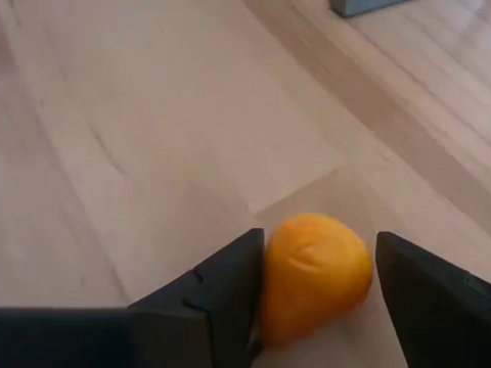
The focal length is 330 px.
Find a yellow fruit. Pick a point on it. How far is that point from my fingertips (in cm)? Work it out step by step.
Where the fingertips would meet: pixel (327, 242), depth ≈ 10.9 cm
Yellow fruit: pixel (319, 264), depth ≈ 8.9 cm
Ahead = object depth − fingertip depth = 8.9 − 10.9 = -2.0 cm
Right of the fingertips ≈ -0.4 cm
Down from the fingertips ≈ 0.2 cm
Total distance = √(ahead² + right² + down²) = √((-2.0)² + (-0.4)² + 0.2²) = 2.0 cm
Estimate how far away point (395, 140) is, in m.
0.150
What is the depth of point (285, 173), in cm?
13.1
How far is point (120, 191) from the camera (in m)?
0.116
